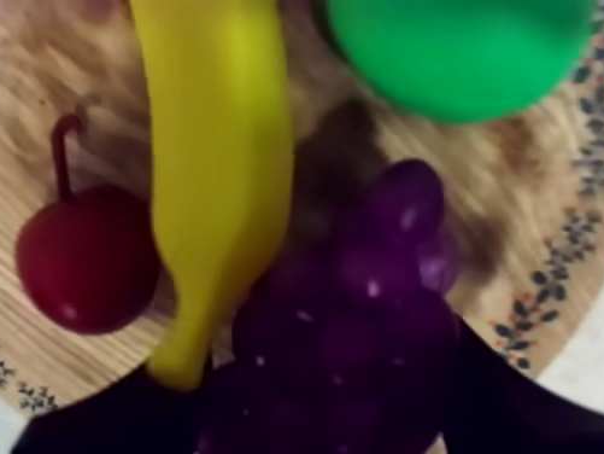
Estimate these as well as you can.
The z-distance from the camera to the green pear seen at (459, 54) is 9.2 centimeters.
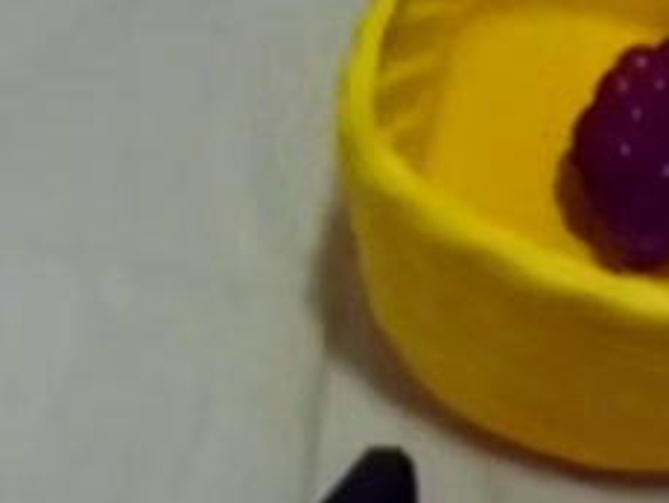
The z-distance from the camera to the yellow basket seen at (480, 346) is 27.8 centimeters.
